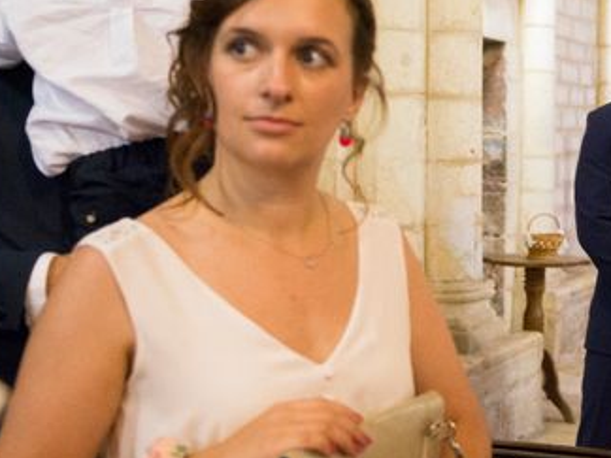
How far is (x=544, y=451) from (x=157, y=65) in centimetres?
164

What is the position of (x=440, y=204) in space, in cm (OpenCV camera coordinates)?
(67, -12, 509)

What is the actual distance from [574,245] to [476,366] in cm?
427

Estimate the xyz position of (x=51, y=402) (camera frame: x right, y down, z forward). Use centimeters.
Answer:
(-28, 19, 120)

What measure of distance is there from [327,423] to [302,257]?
0.29 metres

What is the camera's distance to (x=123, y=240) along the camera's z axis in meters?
1.27

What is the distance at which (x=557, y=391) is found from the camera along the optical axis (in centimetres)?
633

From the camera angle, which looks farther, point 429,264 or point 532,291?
point 532,291

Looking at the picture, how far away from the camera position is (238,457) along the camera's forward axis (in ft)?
3.82

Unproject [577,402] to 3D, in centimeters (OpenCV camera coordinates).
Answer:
(182, 117, 680)

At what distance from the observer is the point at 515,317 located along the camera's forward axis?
25.7 ft

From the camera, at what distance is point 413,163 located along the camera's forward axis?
4770 mm

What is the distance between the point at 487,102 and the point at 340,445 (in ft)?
23.1

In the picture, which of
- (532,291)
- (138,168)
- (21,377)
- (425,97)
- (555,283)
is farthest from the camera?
(555,283)

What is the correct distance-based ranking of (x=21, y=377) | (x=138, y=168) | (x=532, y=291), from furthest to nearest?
(x=532, y=291), (x=138, y=168), (x=21, y=377)

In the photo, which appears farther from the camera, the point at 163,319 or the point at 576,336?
the point at 576,336

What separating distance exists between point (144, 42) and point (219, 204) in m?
0.26

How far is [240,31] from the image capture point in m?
1.31

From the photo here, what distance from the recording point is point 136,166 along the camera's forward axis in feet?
4.89

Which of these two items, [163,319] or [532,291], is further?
[532,291]

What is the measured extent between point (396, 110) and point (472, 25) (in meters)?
0.62

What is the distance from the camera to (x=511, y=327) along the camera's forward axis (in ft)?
25.5

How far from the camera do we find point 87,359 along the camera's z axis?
47.7 inches
